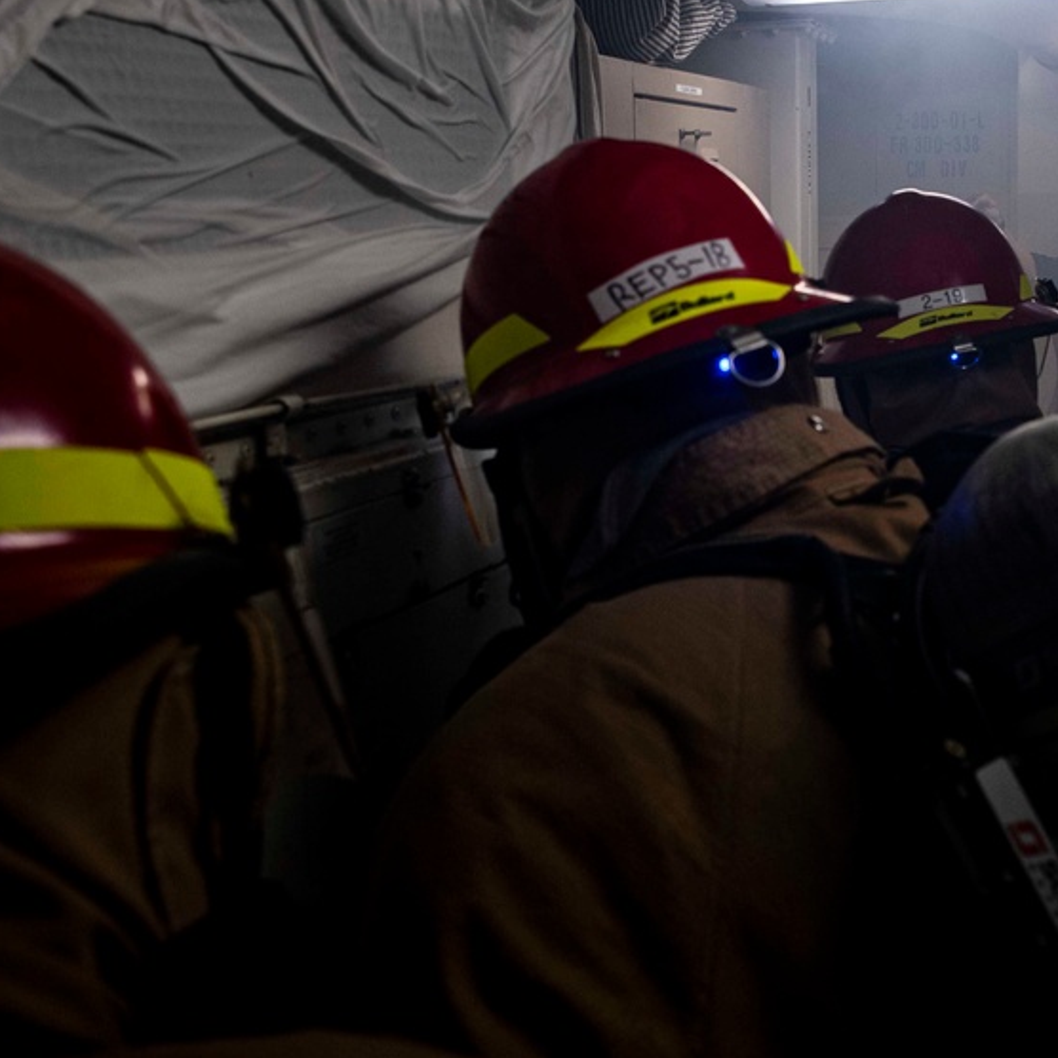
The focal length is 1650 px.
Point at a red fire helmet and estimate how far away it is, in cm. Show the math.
Pixel: (621, 278)
Edge pixels: (461, 328), (781, 236)
Span in pixels = √((781 - 461)² + (328 - 236)²) = 333 px
Real span ≈ 23.6 cm
Distance from the camera = focal length · real span / span in pixels = 1650 · 23.6 / 333 = 116.9 cm
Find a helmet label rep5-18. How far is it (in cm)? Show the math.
Pixel: (663, 276)
Edge pixels: (592, 305), (735, 248)
Span in pixels = √((735 - 592)² + (305 - 248)²) = 154 px
Real span ≈ 10.7 cm
Distance from the camera = focal length · real span / span in pixels = 1650 · 10.7 / 154 = 114.6 cm
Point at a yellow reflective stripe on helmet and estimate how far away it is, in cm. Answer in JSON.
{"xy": [61, 493], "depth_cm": 69.0}
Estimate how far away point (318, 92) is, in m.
1.330
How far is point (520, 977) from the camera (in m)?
0.776
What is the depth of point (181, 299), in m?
1.138
